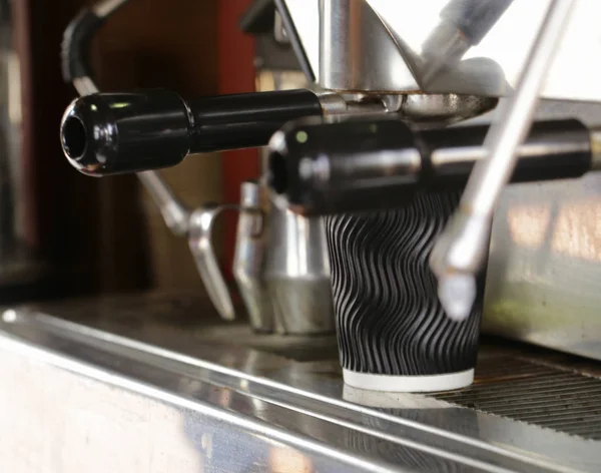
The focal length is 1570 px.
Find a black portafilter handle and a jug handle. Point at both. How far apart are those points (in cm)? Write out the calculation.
Black portafilter handle: at (404, 159), depth ≈ 54.9 cm
Jug handle: at (209, 257), depth ≈ 90.0 cm
Difference in the image plane ≈ 9.7 cm
Depth difference = 90.0 − 54.9 = 35.1 cm
Straight-line distance = √(difference in the image plane² + depth difference²) = √(9.7² + 35.1²) = 36.4 cm
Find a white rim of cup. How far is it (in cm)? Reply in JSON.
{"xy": [409, 382], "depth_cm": 71.1}
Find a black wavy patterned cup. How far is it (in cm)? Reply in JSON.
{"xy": [398, 300], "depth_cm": 70.4}
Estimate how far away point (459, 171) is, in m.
0.560
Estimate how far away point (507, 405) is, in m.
0.684
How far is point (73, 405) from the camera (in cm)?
79.5
